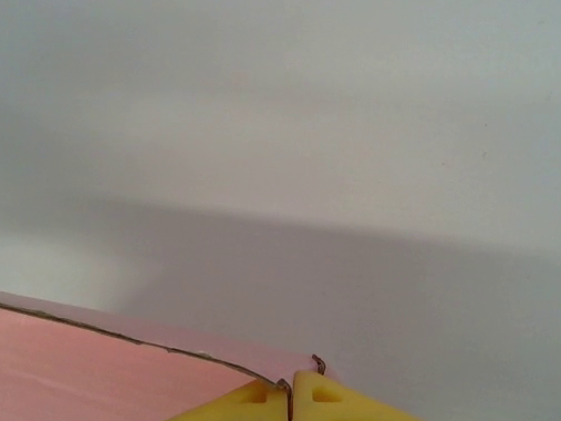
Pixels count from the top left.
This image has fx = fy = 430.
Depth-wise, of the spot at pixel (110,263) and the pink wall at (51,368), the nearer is the pink wall at (51,368).
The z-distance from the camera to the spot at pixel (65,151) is 31.3 cm.
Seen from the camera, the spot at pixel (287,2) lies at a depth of 32.7 cm.
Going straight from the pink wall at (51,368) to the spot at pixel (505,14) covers 30.5 cm.
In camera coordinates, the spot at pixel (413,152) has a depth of 24.3 cm.
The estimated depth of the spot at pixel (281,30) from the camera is 31.5 cm.
